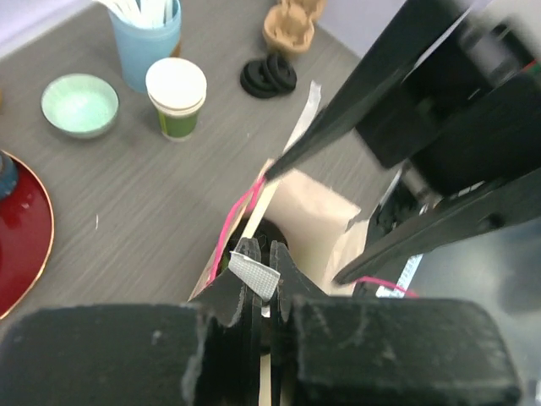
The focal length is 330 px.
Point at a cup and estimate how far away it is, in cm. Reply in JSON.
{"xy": [141, 46], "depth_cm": 52.9}
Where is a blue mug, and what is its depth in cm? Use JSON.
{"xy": [8, 169], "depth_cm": 47.1}
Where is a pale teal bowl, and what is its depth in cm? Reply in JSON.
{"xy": [79, 103], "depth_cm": 55.4}
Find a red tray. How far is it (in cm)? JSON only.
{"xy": [27, 219], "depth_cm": 49.6}
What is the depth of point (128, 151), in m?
0.576
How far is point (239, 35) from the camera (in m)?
0.729
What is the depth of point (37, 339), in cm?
3.1
